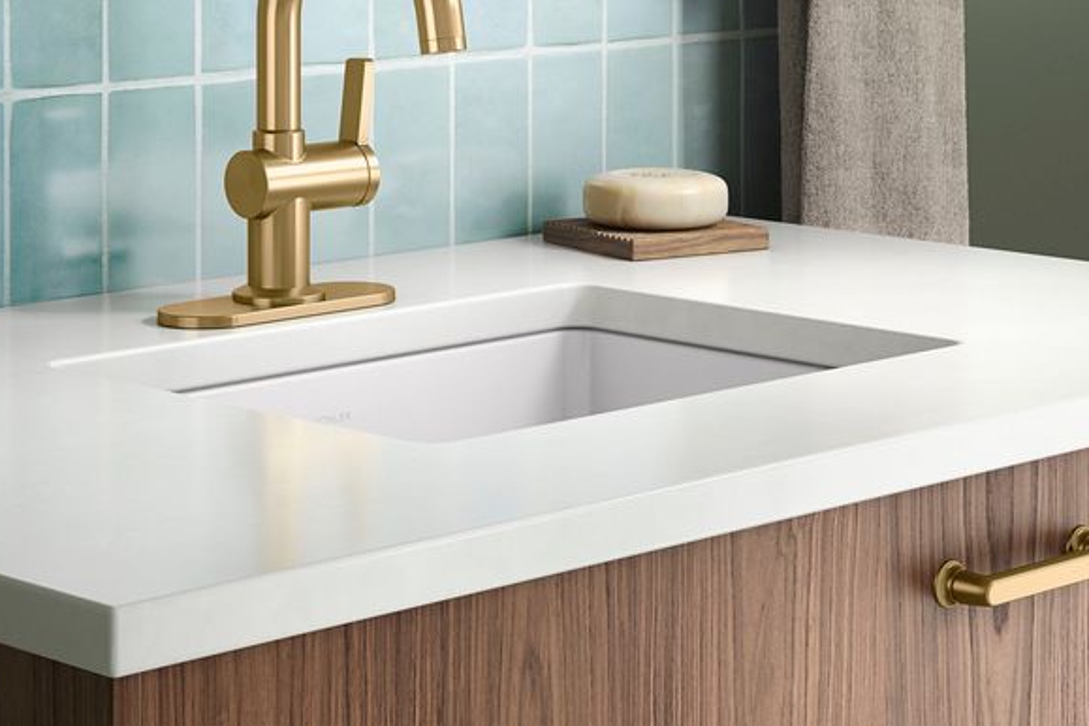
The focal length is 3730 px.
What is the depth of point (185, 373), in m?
1.884
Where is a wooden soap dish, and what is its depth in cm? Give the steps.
Position in the image: (655, 241)
Endpoints: (542, 237), (768, 241)
Span in pixels = √((768 - 542)² + (241 - 237)²) = 226 px
Actual span ≈ 12.9 cm
Depth = focal length × actual span / span in pixels = 3730 × 12.9 / 226 = 212.9 cm
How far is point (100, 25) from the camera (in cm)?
198.6
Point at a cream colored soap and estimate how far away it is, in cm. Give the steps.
Position in the image: (655, 198)
Endpoints: (585, 198), (726, 198)
Span in pixels = 726 - 585 = 141 px
Actual span ≈ 8.1 cm
Depth = focal length × actual span / span in pixels = 3730 × 8.1 / 141 = 214.3 cm
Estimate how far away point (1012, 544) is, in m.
1.759
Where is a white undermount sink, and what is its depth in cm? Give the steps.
Position in the image: (505, 362)
Endpoints: (83, 362), (933, 339)
Span in pixels = √((933 - 83)² + (362 - 339)²) = 850 px
Actual span ≈ 45.2 cm
Depth = focal length × actual span / span in pixels = 3730 × 45.2 / 850 = 198.3 cm
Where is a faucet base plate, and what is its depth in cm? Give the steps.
Position in the image: (275, 313)
Endpoints: (157, 320), (395, 294)
Span in pixels = √((395 - 157)² + (320 - 294)²) = 239 px
Actual span ≈ 12.5 cm
Depth = focal length × actual span / span in pixels = 3730 × 12.5 / 239 = 195.1 cm
